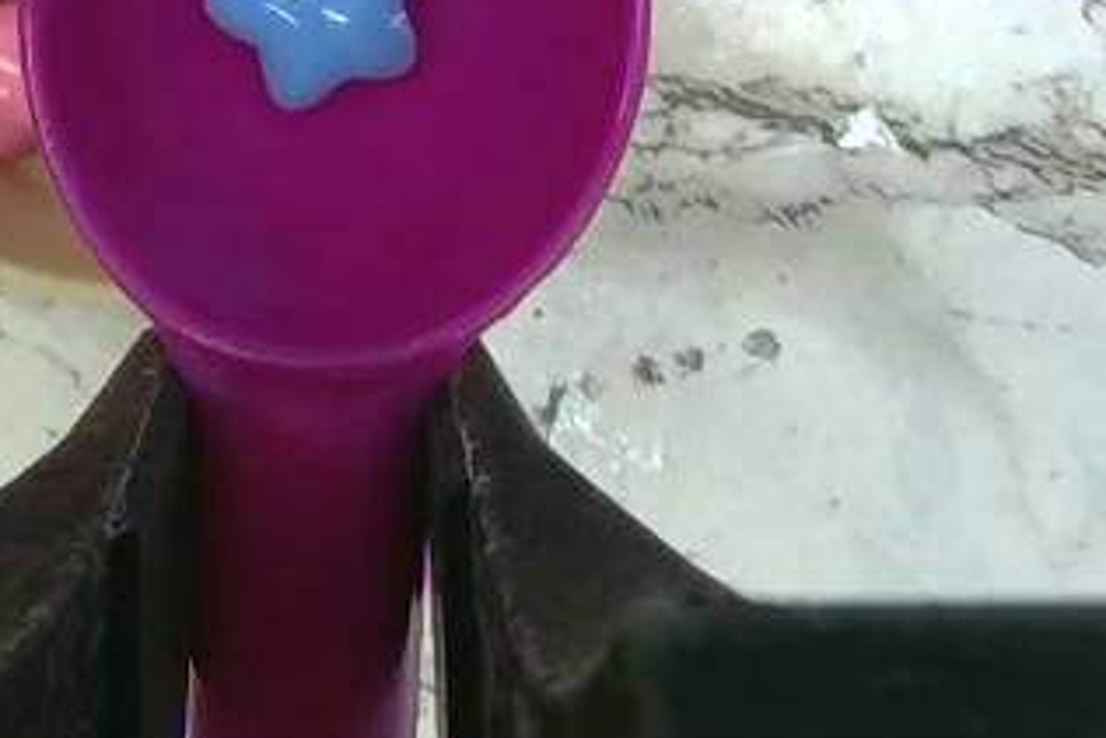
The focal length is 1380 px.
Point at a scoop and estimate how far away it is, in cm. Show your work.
Position in the image: (320, 260)
Endpoints: (57, 174), (610, 174)
Size in pixels = 610 − 57 = 553 px
True size ≈ 5.2 cm
Depth = focal length × true size ÷ size in pixels = 1380 × 5.2 ÷ 553 = 13.0 cm
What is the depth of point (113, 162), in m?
0.133
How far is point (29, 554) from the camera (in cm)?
9.0
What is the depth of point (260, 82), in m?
0.142
